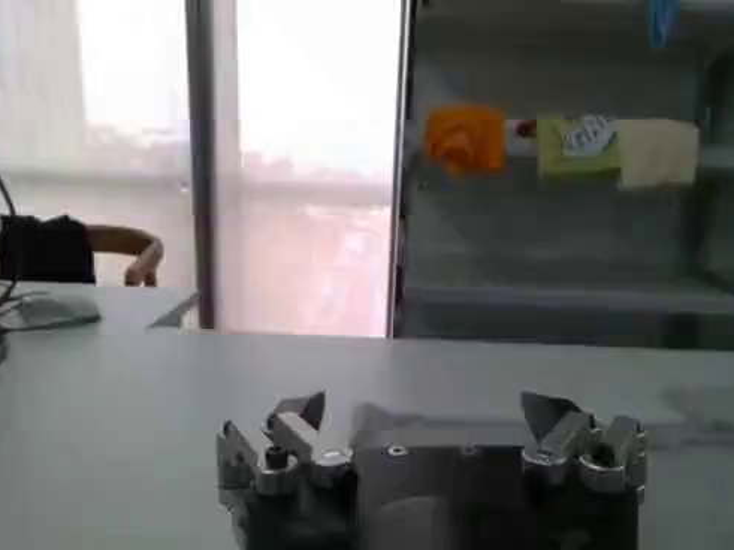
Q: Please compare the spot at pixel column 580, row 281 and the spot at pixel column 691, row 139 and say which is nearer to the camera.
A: It looks like the spot at pixel column 691, row 139 is nearer.
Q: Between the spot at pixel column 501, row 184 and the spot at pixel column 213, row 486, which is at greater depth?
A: It would be the spot at pixel column 501, row 184.
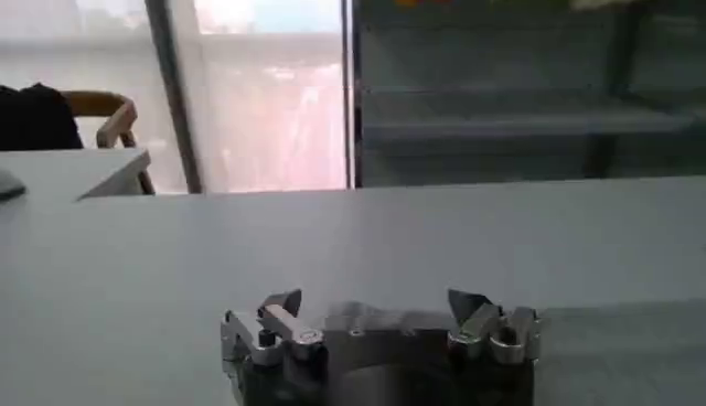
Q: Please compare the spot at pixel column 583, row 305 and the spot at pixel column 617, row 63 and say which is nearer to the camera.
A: It looks like the spot at pixel column 583, row 305 is nearer.
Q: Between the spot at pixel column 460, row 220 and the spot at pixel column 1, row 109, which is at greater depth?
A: It would be the spot at pixel column 1, row 109.
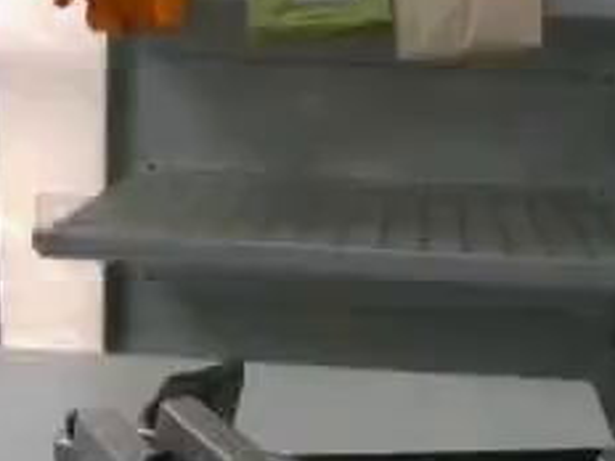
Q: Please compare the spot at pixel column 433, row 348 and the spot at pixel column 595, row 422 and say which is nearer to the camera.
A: It looks like the spot at pixel column 595, row 422 is nearer.
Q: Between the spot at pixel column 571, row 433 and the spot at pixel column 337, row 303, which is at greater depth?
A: It would be the spot at pixel column 337, row 303.
